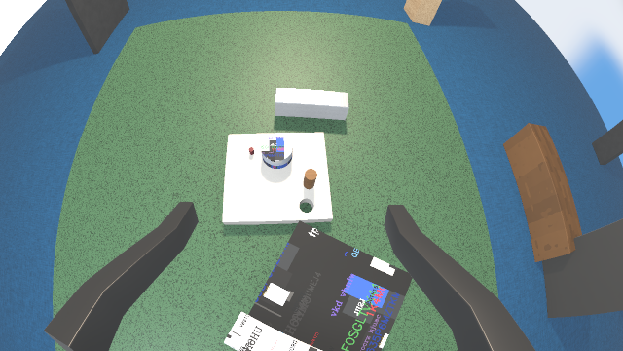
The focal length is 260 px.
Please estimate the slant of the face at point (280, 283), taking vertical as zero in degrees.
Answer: 90°
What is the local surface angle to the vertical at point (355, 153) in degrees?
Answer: 90°
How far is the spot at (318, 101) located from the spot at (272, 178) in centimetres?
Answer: 13.1 centimetres
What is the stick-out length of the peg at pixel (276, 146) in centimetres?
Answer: 2.2 centimetres
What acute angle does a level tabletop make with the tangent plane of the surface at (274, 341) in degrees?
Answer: 11°
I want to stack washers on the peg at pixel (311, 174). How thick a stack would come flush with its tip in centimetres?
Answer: 3.0 centimetres
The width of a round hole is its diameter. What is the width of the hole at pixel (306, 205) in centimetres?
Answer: 1.8 centimetres
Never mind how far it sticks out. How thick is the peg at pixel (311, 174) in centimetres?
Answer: 1.5 centimetres
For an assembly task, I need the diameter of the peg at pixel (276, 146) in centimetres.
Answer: 4.0 centimetres
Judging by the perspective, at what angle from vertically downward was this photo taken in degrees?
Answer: 25°
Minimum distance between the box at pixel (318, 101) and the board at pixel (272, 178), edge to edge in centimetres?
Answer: 3.5 centimetres
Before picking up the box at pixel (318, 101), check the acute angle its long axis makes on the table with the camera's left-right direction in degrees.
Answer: 0°
